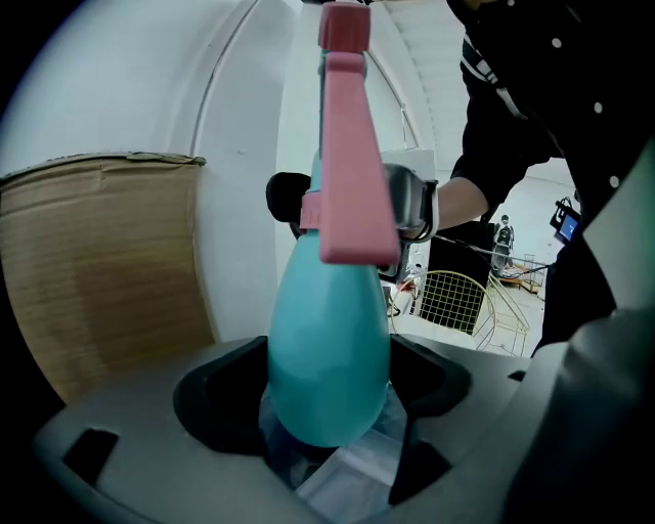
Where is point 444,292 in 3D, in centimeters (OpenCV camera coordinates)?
(71.2, 20.2, 82.2)

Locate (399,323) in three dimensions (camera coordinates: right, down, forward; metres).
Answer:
(0.432, 0.399, 0.871)

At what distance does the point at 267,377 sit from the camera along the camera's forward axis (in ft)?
0.218

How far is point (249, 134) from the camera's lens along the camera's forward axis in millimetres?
138

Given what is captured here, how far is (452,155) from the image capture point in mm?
1851

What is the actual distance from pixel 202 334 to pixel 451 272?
110.9 cm

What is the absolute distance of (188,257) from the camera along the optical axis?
0.364 ft

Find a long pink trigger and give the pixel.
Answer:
(353, 175)

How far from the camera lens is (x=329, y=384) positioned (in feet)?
0.175

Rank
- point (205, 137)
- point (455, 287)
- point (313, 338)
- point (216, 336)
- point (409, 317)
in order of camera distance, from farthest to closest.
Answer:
point (409, 317) → point (455, 287) → point (216, 336) → point (205, 137) → point (313, 338)

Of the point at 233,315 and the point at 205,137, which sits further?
the point at 233,315

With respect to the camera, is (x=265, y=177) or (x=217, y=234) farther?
(x=265, y=177)

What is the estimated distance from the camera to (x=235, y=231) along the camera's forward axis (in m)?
0.153

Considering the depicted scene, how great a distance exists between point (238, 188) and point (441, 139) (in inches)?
130.29

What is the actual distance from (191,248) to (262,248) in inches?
3.20

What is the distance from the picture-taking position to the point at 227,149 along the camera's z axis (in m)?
0.126

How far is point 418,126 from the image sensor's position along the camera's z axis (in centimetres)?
183.5

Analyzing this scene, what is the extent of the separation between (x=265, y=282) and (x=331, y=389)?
0.543 feet
